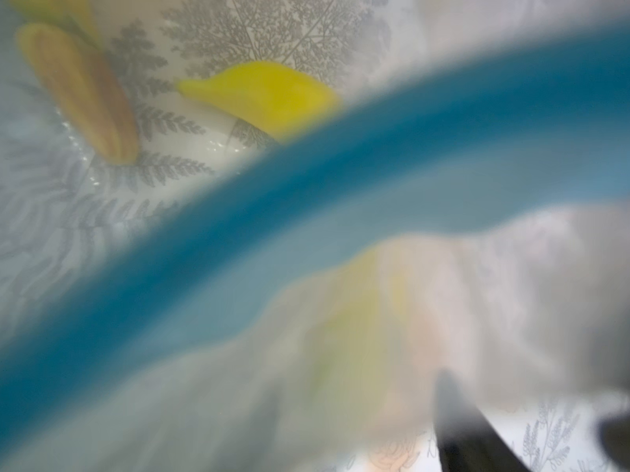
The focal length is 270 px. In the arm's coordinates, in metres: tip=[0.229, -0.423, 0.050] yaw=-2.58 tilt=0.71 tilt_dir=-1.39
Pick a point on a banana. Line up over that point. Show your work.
Banana: pixel (101, 105)
Spot straight below the gripper: (333, 361)
Error right in the image ~ -0.100 m
Error up in the image ~ 0.102 m
Image right, in the arm's axes = (cos(yaw), sin(yaw)) = (cos(-2.58), sin(-2.58)) = (-0.846, -0.533)
Image up, in the arm's axes = (-sin(yaw), cos(yaw)) = (0.533, -0.846)
Move = error right * image right + error up * image up = -0.100 * (-0.846, -0.533) + 0.102 * (0.533, -0.846) = (0.139, -0.033) m
Target = tip + move = (0.229, -0.423) + (0.139, -0.033) = (0.368, -0.456) m
Distance to move = sqrt(0.139**2 + (-0.033)**2) = 0.143 m
Lined up to begin with (within 0.02 m)? 0.143 >= 0.02, so no
